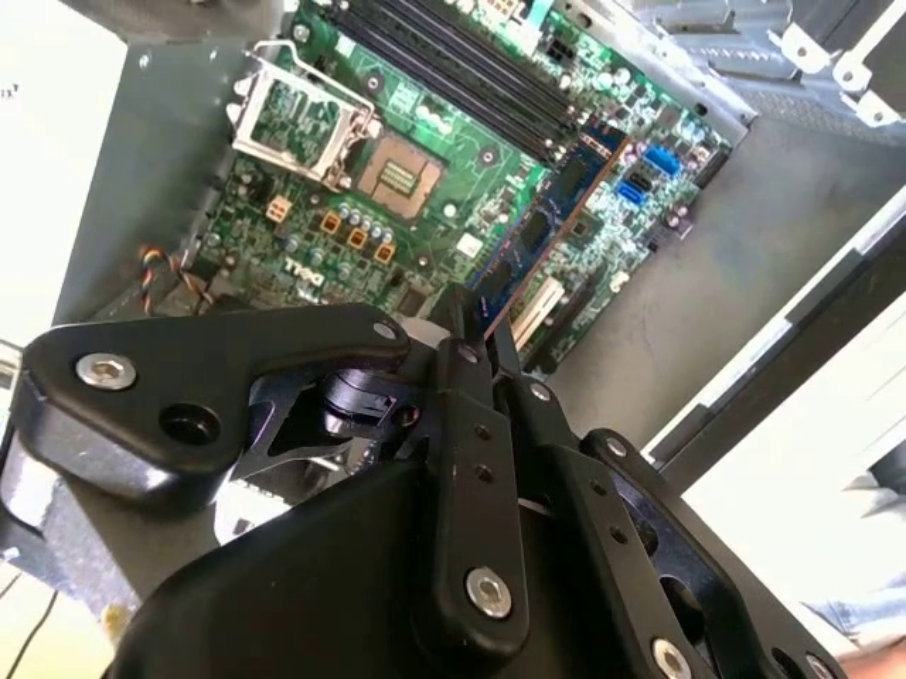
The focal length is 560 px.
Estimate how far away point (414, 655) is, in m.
0.061
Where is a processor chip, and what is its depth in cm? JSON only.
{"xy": [401, 176], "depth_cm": 32.9}
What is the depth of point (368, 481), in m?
0.081
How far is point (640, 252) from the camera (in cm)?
35.3
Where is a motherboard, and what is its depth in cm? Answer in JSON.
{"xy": [404, 126], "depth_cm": 31.6}
